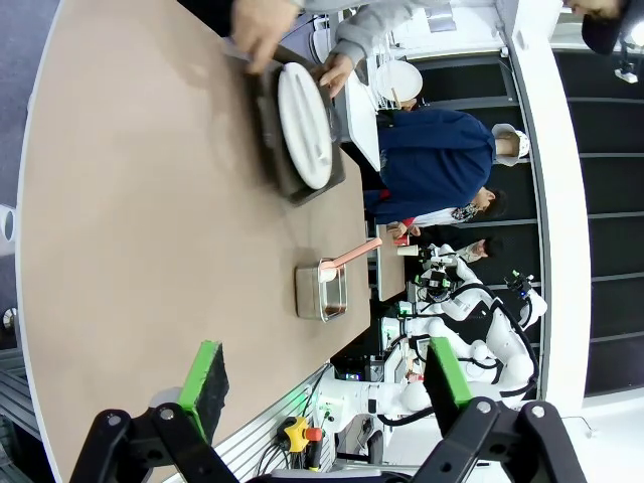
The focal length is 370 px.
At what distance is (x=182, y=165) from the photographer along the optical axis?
0.419 m

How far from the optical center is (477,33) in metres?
3.713

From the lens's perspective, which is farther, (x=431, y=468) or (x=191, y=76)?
(x=191, y=76)

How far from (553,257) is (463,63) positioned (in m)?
2.625

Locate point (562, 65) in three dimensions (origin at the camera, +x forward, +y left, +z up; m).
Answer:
(3.378, -2.960, 2.214)

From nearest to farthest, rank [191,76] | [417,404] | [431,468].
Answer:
[431,468]
[191,76]
[417,404]

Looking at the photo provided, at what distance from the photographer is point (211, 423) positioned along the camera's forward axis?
4.71 inches

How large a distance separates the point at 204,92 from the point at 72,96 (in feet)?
0.732

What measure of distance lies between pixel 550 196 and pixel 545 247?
565mm

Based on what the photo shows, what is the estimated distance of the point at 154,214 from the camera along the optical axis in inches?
14.63

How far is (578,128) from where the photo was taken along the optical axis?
335.2 centimetres

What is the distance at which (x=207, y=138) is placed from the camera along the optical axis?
1.535 feet

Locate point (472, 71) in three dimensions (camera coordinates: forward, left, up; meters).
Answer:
(4.006, -1.927, 2.224)

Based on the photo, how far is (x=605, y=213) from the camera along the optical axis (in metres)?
3.256

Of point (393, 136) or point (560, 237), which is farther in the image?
point (560, 237)

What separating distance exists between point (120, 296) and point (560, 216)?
13.965 ft

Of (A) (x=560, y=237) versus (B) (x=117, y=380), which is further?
(A) (x=560, y=237)

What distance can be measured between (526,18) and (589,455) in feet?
15.206

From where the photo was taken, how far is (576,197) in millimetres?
3378

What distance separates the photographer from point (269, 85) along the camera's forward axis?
23.93 inches

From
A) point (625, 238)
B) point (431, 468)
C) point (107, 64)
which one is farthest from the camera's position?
point (625, 238)

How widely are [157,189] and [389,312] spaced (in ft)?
7.027

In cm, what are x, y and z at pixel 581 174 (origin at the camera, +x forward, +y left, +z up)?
(334.9, -294.7, 82.1)
